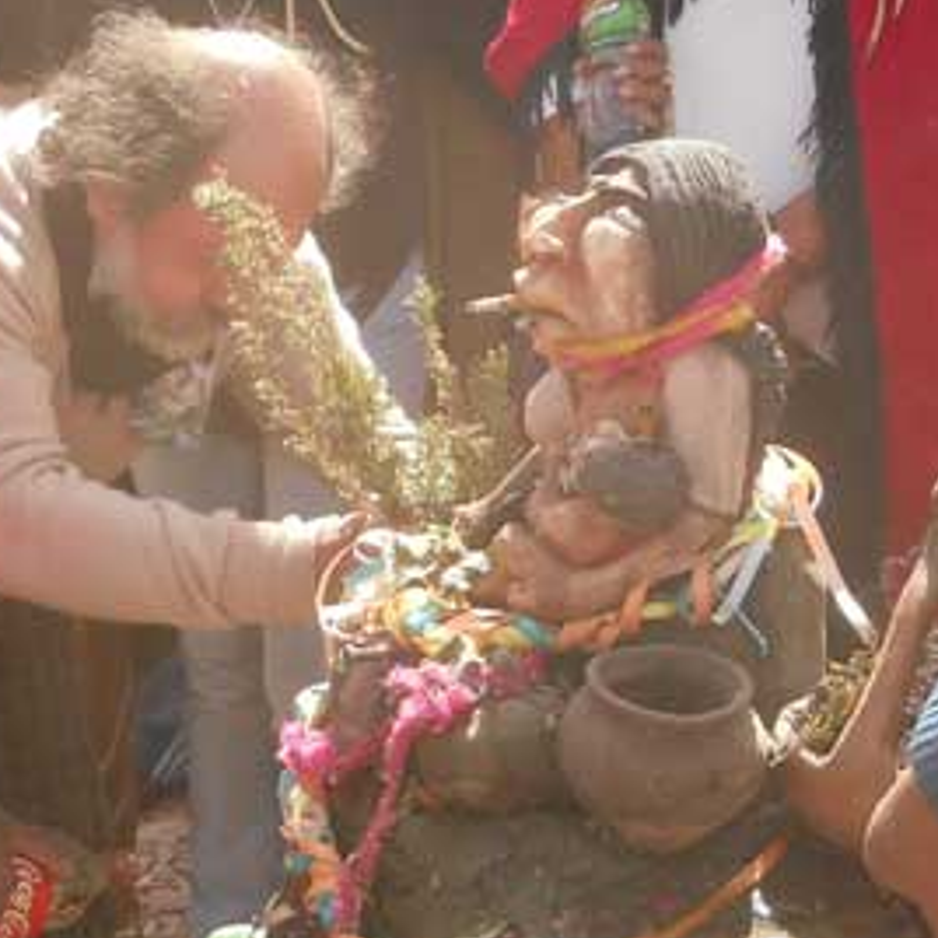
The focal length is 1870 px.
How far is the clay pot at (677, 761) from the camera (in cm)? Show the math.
Opposite edges: (555, 746), (772, 746)
True span ~ 20.1 cm
Span in the image = 772 - 555 = 217 px
Distance = focal length * true span / span in the image = 1870 * 20.1 / 217 = 173.2 cm
